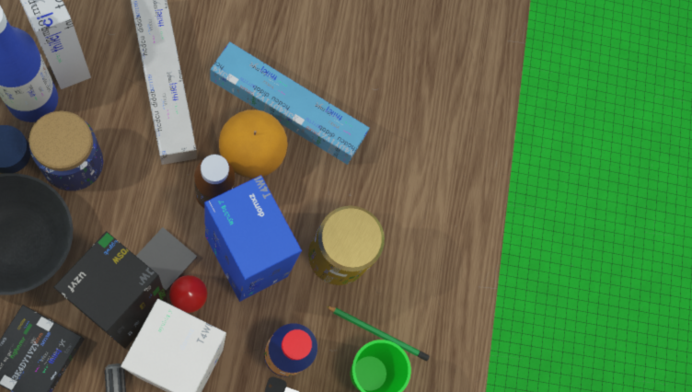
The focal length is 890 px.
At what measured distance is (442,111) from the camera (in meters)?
1.155

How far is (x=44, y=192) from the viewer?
3.357 feet

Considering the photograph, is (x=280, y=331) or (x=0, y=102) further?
(x=0, y=102)

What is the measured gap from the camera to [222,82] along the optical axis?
1100 millimetres

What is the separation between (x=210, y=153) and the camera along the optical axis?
1.096 metres

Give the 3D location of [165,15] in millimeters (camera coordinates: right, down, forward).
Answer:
(-219, -219, 1090)

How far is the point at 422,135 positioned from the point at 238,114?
242mm

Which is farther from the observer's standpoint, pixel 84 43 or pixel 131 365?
pixel 84 43

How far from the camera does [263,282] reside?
3.262 ft

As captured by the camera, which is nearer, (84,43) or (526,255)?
(84,43)

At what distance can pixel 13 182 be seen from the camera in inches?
40.10

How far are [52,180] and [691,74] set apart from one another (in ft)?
5.272

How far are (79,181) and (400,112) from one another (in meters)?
0.403

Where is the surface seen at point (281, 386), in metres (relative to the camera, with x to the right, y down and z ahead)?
(-0.075, 0.220, 1.037)

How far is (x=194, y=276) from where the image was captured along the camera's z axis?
103.0cm

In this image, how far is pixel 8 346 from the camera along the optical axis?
3.226 feet

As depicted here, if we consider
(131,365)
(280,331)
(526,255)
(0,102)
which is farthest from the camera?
(526,255)

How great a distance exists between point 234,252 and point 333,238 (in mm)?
128

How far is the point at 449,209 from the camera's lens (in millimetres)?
1124

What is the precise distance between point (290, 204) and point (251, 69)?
17.1cm

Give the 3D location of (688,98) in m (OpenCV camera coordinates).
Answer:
(0.806, -0.231, 2.093)

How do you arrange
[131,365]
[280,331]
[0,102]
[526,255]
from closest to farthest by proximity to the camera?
[131,365] < [280,331] < [0,102] < [526,255]

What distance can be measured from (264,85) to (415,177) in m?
0.221
